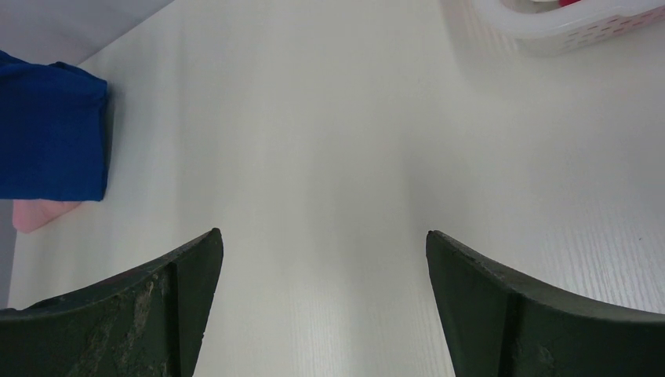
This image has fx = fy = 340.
need distance the surface at (491, 188) to the basket at (572, 27)
(Unit: m) Return JSON.
=> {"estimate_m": 0.125}
Can you estimate how far the surface at (104, 98) is from the surface at (426, 278), in m? Return JSON.
=> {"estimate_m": 0.600}
How far from the camera would you say the basket at (572, 27) is, in m? Return JSON.
=> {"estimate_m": 0.188}
What is the depth value of the surface at (321, 281), in m? Return JSON.
=> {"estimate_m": 0.334}
